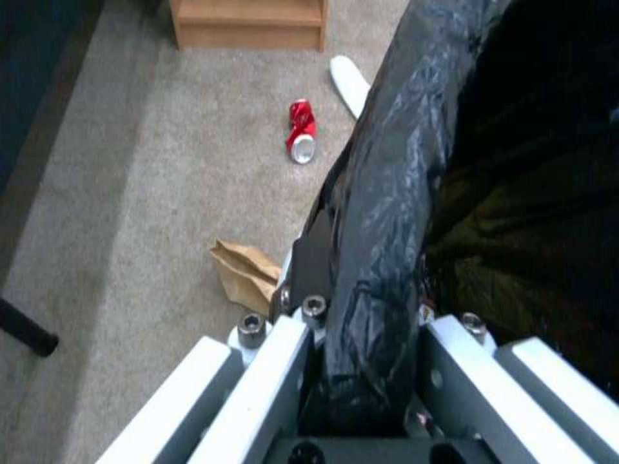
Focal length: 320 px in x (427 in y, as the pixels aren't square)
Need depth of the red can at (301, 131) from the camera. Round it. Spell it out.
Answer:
twenty-seven inches
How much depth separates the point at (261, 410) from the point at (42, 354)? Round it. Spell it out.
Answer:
sixteen inches
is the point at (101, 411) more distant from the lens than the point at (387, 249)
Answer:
yes
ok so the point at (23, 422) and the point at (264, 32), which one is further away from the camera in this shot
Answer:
the point at (264, 32)
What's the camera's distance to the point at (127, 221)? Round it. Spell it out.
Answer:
twenty-four inches
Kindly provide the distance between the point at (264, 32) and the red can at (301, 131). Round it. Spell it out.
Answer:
twelve inches
